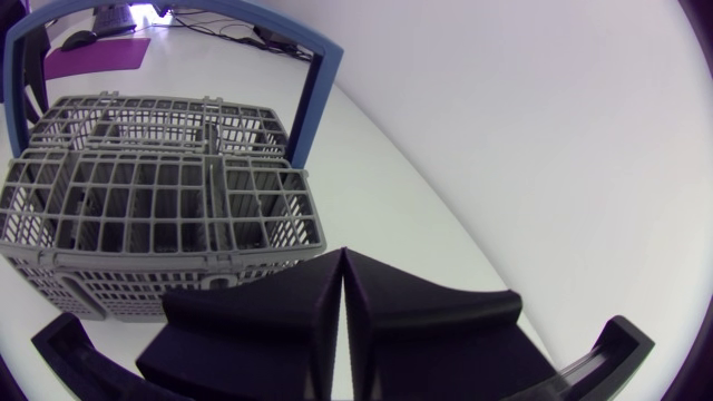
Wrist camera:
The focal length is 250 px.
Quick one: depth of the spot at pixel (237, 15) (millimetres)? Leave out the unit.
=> 88
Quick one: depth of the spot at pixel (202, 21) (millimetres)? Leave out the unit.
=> 733
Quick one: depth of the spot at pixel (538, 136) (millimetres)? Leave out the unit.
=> 350
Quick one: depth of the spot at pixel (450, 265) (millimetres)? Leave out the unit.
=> 369
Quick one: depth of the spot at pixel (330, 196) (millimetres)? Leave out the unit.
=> 357
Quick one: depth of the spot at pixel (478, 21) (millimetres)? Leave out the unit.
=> 388
